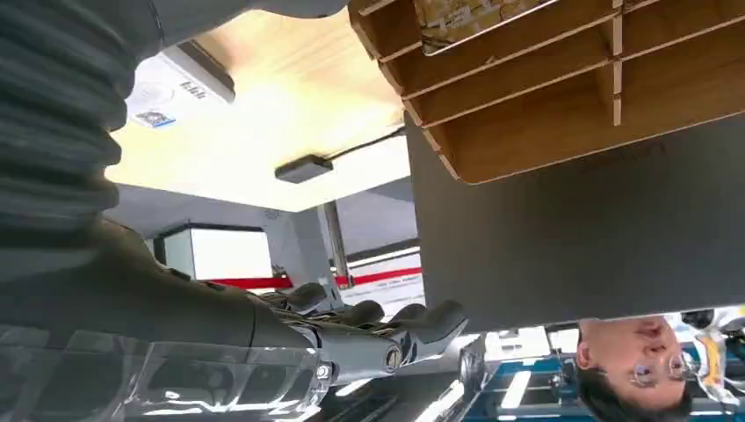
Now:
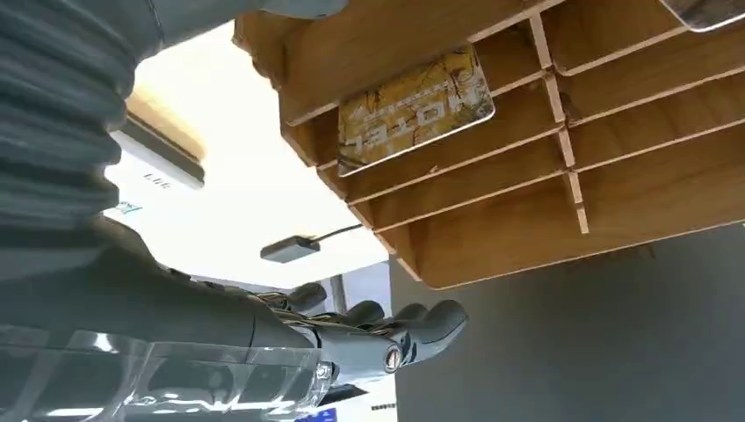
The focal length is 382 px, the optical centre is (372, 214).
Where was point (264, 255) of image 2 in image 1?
[278, 175]
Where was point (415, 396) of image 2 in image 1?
[443, 286]
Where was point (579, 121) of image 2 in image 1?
[634, 6]
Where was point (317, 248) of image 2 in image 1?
[330, 167]
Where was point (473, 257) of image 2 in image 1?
[509, 152]
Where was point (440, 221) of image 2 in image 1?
[476, 122]
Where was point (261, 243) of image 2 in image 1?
[276, 164]
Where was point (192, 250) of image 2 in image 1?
[210, 170]
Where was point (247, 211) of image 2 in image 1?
[268, 127]
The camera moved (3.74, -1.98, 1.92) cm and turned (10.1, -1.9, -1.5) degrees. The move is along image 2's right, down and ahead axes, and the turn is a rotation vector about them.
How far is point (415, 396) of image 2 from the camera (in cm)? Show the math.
In image 1: (443, 286)
Lens distortion: small
Without the rotation = (443, 286) rotated by (-10.1, 1.9, 1.5) degrees = (457, 362)
Parallax in x = 457 - 415 = 42 px
Pixels from centre = 457 - 372 = 85 px
Depth = (focal length · move right - pixels from centre · move ahead) / parallax = (382 · 3.74 - 85 · 1.92) / 42 = (1428.68 - 163.2) / 42 = 1265.48 / 42 = 30.1 cm
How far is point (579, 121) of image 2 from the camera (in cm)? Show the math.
In image 1: (634, 6)
Lens distortion: small
Without the rotation = (634, 6) rotated by (-10.1, 1.9, 1.5) degrees = (637, 89)
Parallax in x = 637 - 579 = 58 px
Pixels from centre = 637 - 372 = 265 px
Depth = (focal length · move right - pixels from centre · move ahead) / parallax = (382 · 3.74 - 265 · 1.92) / 58 = (1428.68 - 508.8) / 58 = 919.88 / 58 = 15.9 cm
